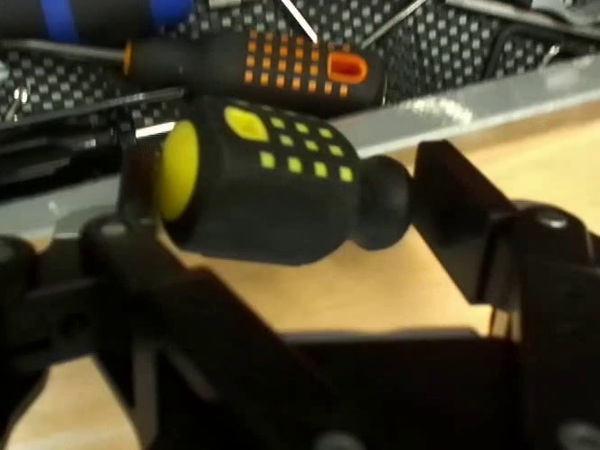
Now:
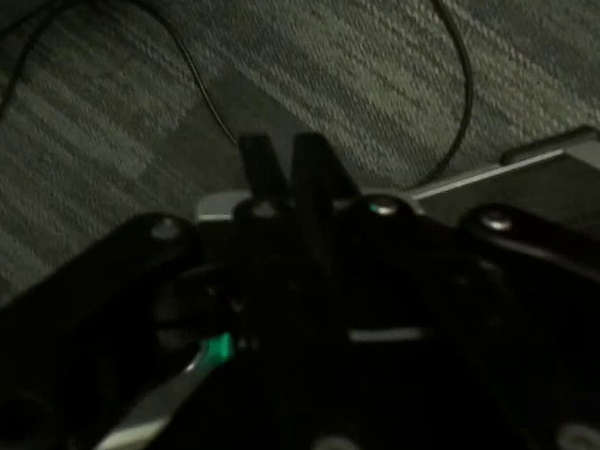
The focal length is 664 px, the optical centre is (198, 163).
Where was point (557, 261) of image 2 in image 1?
on the gripper
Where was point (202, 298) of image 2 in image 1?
on the gripper
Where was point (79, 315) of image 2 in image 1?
on the gripper
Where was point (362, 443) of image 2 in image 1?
on the gripper
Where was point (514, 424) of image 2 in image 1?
on the gripper
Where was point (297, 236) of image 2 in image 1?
on the gripper
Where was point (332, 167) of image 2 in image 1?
on the gripper
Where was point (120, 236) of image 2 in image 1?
on the gripper
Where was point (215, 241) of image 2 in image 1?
on the gripper
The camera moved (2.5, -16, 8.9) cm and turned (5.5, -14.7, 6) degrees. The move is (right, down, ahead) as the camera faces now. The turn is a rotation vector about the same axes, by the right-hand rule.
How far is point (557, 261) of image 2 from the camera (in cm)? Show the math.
In image 1: it moves with the camera, so can't triangulate
Estimated depth ≈ 10.9 cm
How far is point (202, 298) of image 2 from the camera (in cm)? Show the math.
In image 1: it moves with the camera, so can't triangulate
Estimated depth ≈ 12.3 cm
